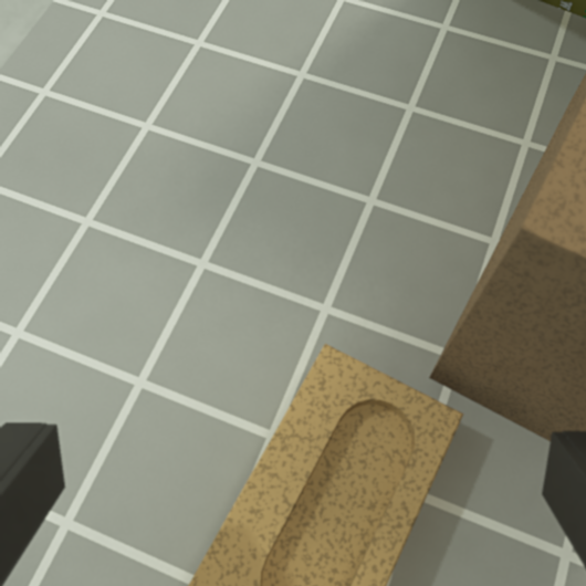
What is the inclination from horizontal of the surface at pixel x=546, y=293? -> 90 deg
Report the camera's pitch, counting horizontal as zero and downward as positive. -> 65 deg
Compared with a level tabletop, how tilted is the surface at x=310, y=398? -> 0 deg
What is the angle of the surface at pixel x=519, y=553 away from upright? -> 90 deg
